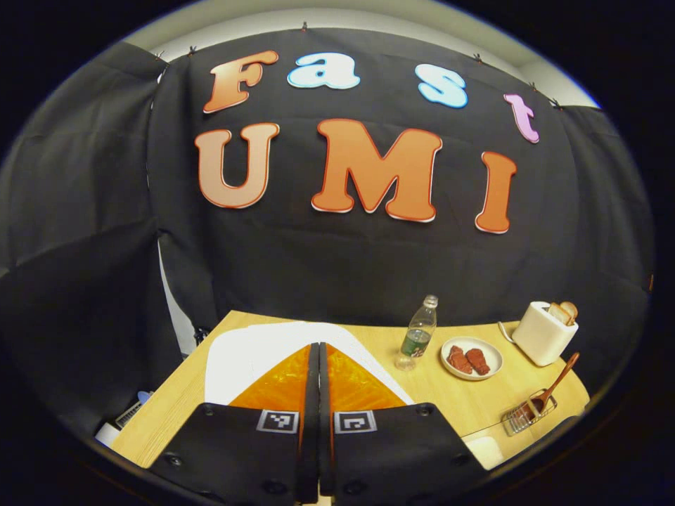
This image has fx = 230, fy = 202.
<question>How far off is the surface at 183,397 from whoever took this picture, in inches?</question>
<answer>roughly 11.2 inches</answer>
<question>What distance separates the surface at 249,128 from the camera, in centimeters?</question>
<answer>roughly 55.0 centimeters</answer>
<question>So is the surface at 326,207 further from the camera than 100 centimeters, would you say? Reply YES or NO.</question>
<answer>NO</answer>
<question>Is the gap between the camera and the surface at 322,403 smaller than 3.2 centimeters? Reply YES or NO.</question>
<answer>NO</answer>
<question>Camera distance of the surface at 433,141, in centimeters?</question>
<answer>roughly 51.8 centimeters</answer>
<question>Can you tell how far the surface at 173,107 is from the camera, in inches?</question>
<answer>roughly 20.3 inches</answer>
